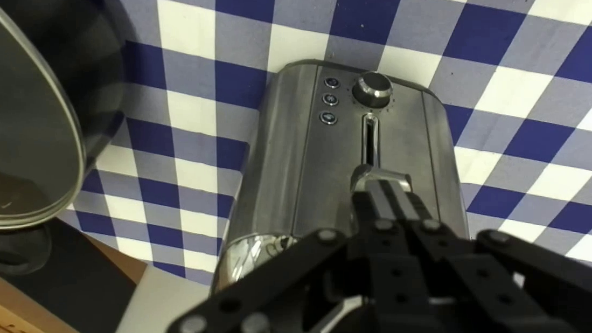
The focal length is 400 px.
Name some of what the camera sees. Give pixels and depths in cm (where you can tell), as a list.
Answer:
- lever (381, 174)
- toaster (331, 158): 23.6 cm

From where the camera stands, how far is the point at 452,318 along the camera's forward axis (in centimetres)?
9.1

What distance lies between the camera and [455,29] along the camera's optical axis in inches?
11.21

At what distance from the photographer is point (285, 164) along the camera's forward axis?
23.4cm

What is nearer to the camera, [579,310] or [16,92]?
[579,310]

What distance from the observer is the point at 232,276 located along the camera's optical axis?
211 mm

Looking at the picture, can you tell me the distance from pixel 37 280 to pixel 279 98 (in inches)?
26.56

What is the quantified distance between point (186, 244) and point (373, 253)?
44.2cm

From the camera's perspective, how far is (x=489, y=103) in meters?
0.320

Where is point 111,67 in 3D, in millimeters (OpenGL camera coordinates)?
(-133, 72, -291)

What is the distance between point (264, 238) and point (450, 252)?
0.370 ft

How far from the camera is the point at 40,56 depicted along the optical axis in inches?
8.48

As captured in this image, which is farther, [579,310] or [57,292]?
[57,292]

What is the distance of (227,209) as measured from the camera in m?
0.456

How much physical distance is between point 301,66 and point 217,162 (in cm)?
16.0

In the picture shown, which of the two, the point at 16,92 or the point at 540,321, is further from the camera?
the point at 16,92

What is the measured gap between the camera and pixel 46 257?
0.368 metres

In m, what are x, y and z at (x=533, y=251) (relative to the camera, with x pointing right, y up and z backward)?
(0.070, -0.025, -0.114)
